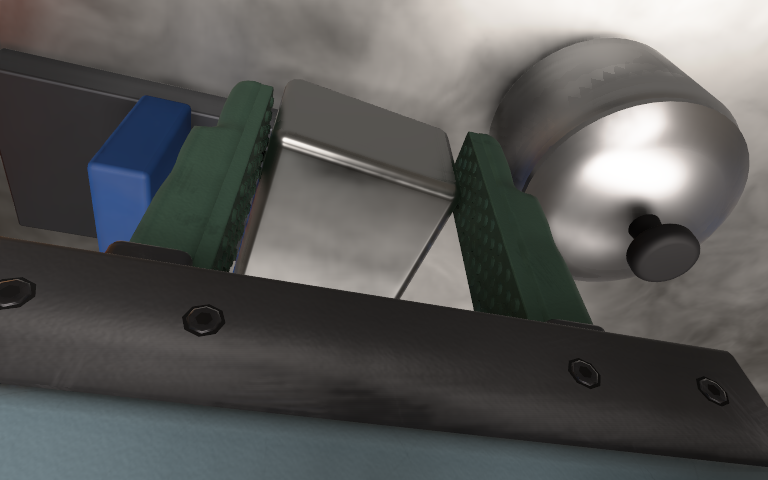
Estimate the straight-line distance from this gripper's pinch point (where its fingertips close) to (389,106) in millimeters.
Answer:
161

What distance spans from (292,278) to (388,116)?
0.059 metres

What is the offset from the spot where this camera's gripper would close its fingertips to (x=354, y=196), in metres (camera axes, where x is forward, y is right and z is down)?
(-0.013, -0.003, 0.019)

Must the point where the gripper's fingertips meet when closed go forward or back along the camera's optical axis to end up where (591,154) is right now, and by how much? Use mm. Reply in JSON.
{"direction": "forward", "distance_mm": 79}

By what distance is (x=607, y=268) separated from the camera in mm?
269

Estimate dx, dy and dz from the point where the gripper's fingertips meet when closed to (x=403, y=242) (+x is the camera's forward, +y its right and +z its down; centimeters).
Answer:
(-0.2, 1.1, 3.1)

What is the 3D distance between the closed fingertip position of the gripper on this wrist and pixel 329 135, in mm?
20

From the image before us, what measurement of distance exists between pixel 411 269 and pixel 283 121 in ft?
0.194

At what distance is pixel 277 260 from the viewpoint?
151mm

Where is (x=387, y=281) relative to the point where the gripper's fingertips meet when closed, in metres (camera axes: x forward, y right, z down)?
(0.009, 0.006, 0.044)

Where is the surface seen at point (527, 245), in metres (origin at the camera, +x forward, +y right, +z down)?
(0.109, 0.032, 0.001)

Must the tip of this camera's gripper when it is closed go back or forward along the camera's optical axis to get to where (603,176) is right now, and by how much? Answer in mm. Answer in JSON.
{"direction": "forward", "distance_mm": 81}

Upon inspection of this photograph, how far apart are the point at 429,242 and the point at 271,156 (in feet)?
0.171

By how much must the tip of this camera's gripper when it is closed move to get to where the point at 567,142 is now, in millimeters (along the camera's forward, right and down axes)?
(83, 91, -15)

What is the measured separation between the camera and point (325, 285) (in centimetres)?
15.9

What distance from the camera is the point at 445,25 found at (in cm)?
27.2

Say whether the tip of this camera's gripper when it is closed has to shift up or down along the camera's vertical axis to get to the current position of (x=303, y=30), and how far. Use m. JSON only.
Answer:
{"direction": "up", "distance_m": 0.084}

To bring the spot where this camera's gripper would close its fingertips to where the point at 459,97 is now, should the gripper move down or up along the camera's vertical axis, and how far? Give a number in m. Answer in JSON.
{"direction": "up", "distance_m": 0.055}

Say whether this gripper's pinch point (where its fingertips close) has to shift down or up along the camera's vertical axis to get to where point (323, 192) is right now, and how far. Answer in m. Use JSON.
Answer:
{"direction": "down", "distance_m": 0.018}

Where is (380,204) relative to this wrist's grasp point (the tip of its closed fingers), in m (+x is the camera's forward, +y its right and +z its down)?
(-0.011, 0.004, 0.021)
